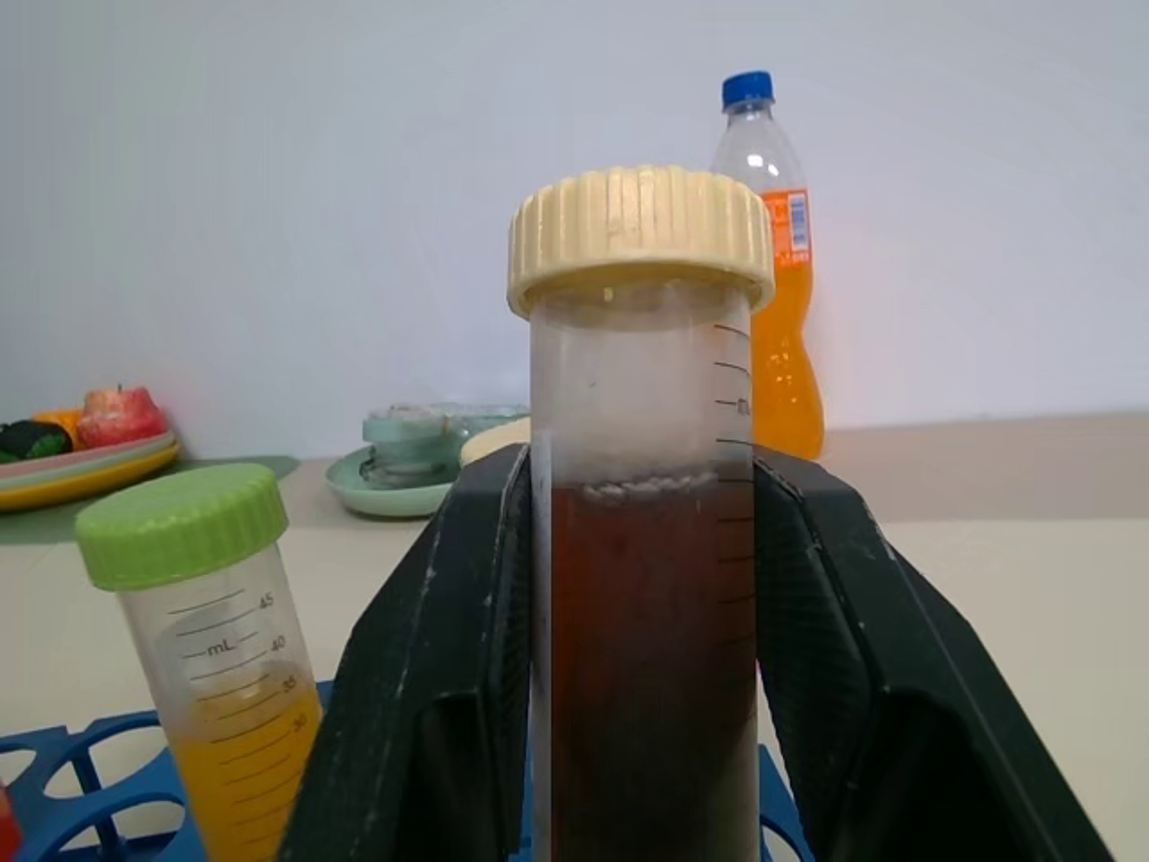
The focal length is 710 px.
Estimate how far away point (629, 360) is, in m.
0.081
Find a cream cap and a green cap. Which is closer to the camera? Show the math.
Cream cap: at (684, 223), depth ≈ 7.8 cm
Green cap: at (185, 525), depth ≈ 11.9 cm
Depths: 7.8 < 11.9
Answer: cream cap
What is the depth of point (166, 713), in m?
0.127
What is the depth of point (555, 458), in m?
0.084
